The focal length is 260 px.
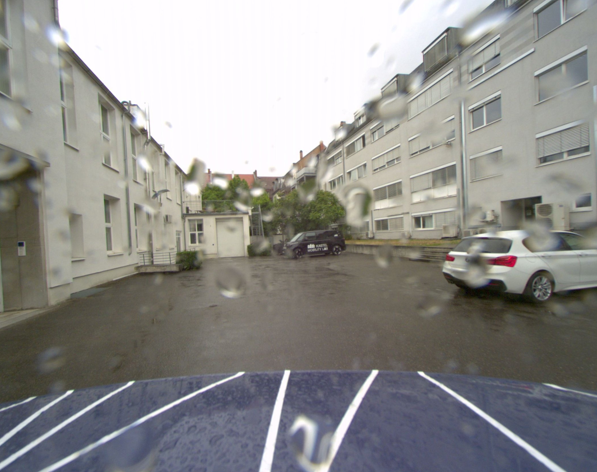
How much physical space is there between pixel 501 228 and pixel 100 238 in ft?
64.7

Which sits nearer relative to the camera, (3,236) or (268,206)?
(3,236)

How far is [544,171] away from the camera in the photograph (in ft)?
43.4

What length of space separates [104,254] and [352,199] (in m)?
25.8

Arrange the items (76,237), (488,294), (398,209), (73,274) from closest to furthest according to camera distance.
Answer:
(488,294) < (73,274) < (76,237) < (398,209)

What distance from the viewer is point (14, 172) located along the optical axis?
5.47m

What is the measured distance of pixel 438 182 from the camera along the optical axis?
64.4 ft

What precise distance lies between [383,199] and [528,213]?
502 inches

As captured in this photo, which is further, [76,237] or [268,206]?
[268,206]

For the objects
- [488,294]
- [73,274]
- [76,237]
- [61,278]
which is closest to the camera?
[488,294]

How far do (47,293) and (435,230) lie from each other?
21209mm

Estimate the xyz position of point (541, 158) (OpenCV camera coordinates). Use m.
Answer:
(11.88, -3.80, 13.36)

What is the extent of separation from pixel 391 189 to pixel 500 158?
31.0 feet

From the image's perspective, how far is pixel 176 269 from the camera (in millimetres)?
11656

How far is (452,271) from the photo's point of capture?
6204 millimetres

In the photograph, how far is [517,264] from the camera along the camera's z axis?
514 cm

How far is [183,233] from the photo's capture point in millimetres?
22286

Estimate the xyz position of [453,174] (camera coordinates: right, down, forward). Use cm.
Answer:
(1045, -412, 1818)

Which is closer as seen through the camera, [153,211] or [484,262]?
[484,262]

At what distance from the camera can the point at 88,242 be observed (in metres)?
8.75

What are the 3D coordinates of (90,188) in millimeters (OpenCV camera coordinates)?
(-7432, -1676, 8985)

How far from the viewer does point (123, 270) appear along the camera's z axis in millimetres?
11073

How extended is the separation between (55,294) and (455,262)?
385 inches
